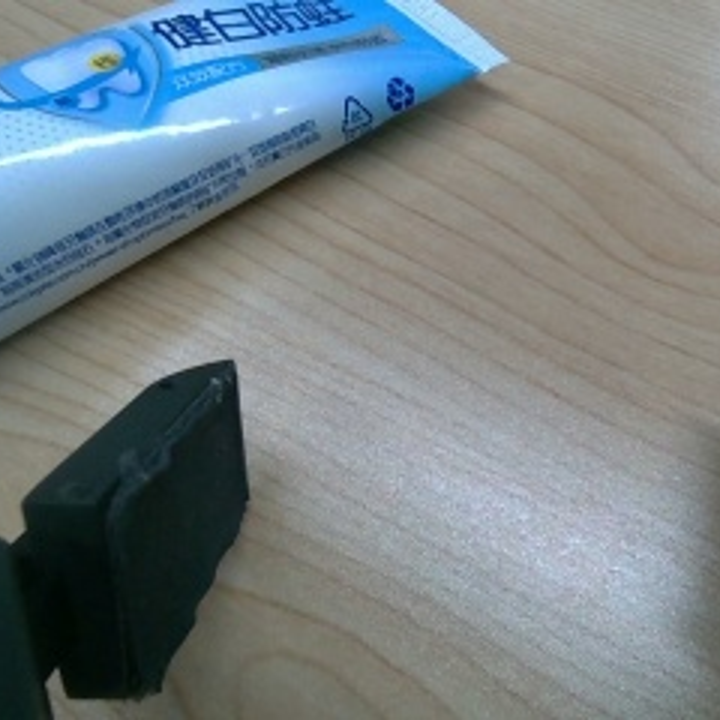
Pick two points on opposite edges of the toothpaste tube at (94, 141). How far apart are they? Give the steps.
Actual size ≈ 3.8 cm
Edge pixels: (45, 52), (153, 246)
Apparent size = sqrt((153 - 45)^2 + (246 - 52)^2) = 222 px
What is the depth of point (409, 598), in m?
0.097
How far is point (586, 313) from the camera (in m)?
0.119
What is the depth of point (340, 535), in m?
0.101
